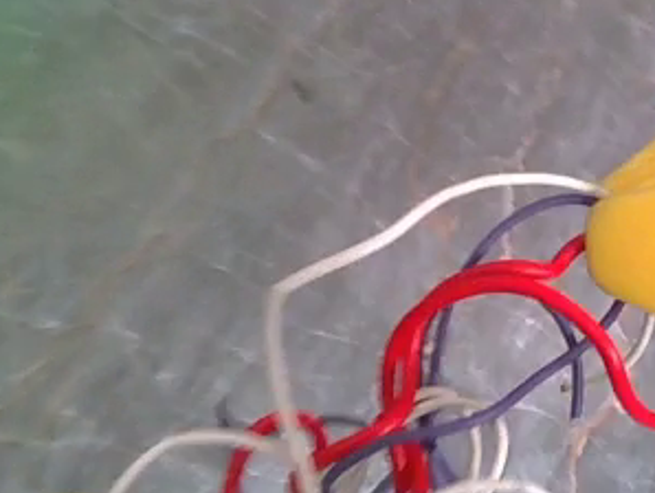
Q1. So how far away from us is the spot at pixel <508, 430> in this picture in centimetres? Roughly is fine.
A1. 28

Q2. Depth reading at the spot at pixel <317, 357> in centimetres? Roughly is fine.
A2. 25

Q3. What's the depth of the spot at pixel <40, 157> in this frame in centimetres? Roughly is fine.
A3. 23

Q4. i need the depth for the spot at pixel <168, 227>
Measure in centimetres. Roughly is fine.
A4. 24

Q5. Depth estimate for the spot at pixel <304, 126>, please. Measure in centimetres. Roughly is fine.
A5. 27

